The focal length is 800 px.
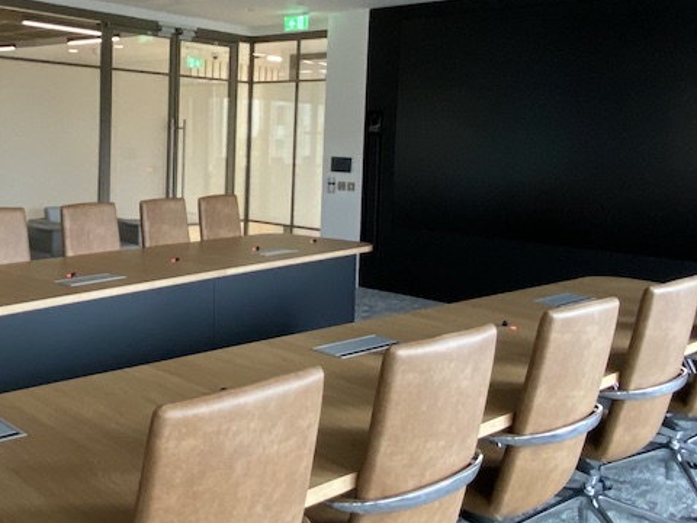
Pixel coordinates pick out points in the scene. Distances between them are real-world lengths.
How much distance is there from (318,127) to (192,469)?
354 inches

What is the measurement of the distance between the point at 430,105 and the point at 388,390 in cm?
691

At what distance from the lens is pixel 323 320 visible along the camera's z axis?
608cm

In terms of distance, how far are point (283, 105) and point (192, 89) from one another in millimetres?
1246

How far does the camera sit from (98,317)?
4118 mm

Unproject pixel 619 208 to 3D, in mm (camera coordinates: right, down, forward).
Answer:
(2354, -506, 7583)

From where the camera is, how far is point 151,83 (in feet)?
31.6

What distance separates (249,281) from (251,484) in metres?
3.57

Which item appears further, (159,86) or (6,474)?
(159,86)

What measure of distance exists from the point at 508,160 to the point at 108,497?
684 cm

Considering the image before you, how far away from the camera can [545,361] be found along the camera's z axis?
2.57 m

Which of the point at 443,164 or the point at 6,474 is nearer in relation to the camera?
the point at 6,474

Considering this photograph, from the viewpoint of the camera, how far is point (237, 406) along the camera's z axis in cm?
155

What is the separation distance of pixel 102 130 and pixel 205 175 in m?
1.94

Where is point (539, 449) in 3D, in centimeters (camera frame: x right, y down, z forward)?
(58, 58, 271)

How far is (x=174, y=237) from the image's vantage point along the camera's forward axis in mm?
5689

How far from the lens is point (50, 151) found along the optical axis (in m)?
8.47

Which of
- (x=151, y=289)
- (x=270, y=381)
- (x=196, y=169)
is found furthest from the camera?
(x=196, y=169)

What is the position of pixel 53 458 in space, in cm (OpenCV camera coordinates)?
(-73, 48, 195)

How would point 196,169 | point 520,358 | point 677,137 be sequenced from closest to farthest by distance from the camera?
1. point 520,358
2. point 677,137
3. point 196,169

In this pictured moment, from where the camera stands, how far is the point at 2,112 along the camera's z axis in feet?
25.9

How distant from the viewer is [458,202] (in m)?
8.53

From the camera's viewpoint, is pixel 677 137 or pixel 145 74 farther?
pixel 145 74
